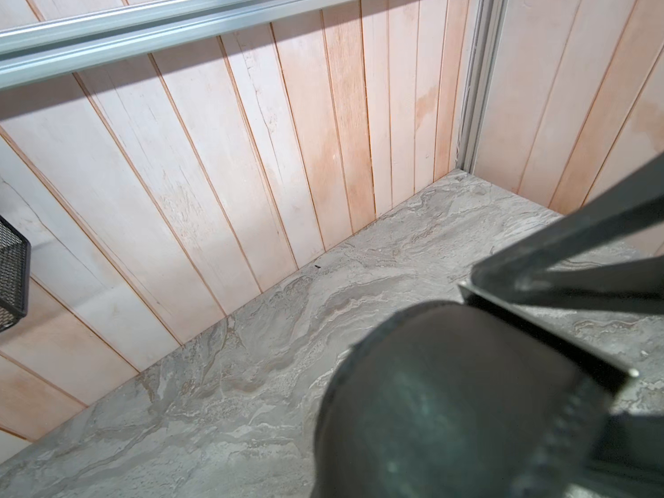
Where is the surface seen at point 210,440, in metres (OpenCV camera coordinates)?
(-0.151, 0.226, 0.380)

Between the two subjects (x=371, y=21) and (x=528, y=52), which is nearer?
(x=371, y=21)

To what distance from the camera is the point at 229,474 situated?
351 millimetres

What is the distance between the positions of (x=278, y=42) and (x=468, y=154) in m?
0.477

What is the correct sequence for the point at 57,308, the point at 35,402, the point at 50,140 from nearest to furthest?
the point at 50,140
the point at 57,308
the point at 35,402

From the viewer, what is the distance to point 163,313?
450 millimetres

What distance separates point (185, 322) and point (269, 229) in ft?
0.604

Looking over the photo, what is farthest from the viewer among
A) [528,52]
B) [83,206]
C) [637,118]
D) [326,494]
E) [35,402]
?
[528,52]

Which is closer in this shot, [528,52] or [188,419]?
[188,419]

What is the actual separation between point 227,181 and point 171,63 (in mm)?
133

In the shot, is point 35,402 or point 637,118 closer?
point 35,402

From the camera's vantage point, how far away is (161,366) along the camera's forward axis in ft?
1.526

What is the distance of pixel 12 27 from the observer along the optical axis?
0.260 metres

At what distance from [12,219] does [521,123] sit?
0.757 m

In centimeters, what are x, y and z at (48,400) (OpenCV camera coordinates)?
(-36.4, 18.4, 40.7)

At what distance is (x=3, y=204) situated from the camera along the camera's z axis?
1.013 feet

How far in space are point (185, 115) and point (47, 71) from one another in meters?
0.121

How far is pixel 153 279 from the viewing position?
16.62 inches

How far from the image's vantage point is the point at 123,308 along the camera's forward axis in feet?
1.362

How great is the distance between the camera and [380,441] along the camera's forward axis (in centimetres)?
6.2

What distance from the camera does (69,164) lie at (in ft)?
1.064

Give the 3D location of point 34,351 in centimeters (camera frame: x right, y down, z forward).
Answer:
(-35.0, 11.4, 37.7)

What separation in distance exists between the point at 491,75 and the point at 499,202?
0.753 feet
